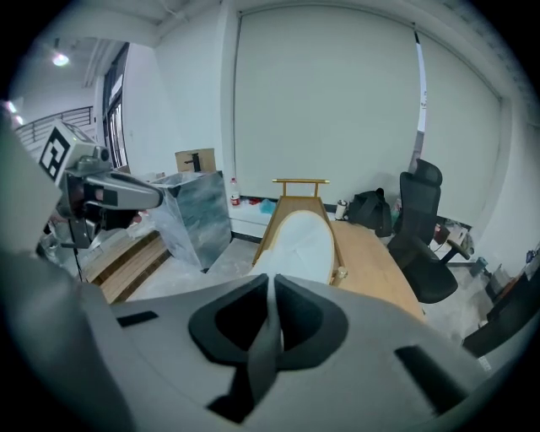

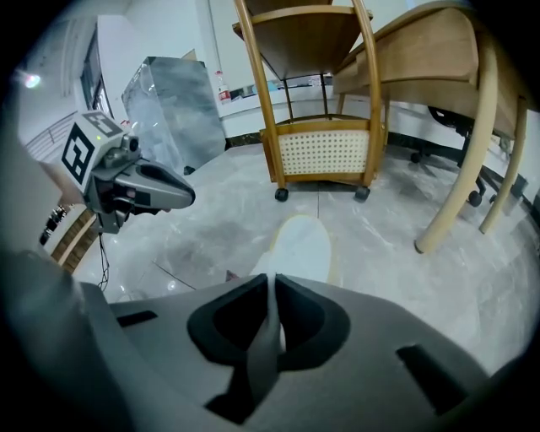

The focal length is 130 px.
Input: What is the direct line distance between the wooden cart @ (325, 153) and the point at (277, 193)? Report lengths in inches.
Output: 6.5in
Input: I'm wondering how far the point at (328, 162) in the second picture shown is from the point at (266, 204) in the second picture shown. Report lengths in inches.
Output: 8.0in
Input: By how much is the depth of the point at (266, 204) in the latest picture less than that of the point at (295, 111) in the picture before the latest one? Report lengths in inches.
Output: 21.1in
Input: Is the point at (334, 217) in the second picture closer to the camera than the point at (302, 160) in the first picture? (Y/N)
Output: Y
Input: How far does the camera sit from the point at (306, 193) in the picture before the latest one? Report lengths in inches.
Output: 48.3in
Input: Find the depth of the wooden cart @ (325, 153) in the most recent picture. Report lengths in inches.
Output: 11.0in
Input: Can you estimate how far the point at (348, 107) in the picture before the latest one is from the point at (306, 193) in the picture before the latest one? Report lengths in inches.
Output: 34.2in
